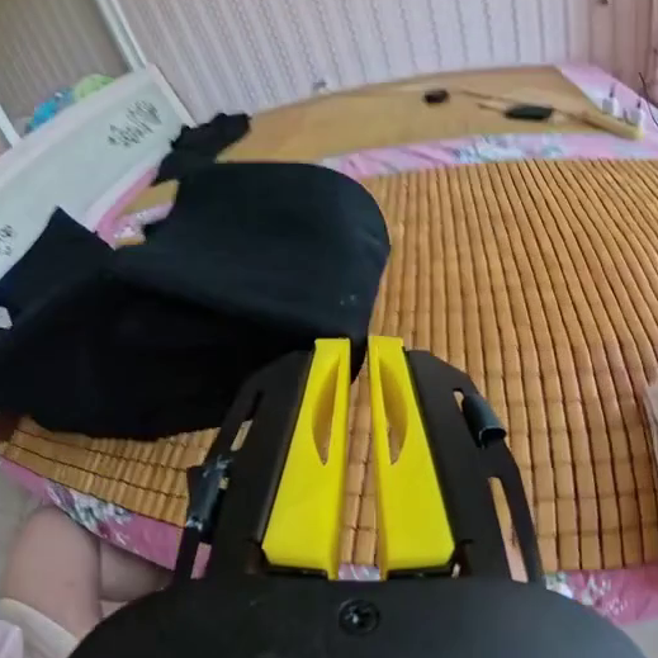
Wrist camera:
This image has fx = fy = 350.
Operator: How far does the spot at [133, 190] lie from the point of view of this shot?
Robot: About 162.5 centimetres from the camera.
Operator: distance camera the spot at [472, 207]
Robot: 72.6 centimetres, roughly.
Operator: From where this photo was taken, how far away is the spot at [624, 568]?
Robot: Roughly 25.1 centimetres from the viewpoint.
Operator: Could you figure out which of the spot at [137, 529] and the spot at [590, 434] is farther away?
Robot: The spot at [137, 529] sits farther back.
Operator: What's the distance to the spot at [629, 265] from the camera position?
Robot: That's 49.1 centimetres.
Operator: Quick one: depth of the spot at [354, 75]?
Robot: The camera is 166.5 centimetres from the spot at [354, 75].
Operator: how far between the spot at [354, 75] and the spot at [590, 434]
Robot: The distance is about 201.4 centimetres.
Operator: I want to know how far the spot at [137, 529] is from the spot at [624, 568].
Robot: Just about 71.6 centimetres.
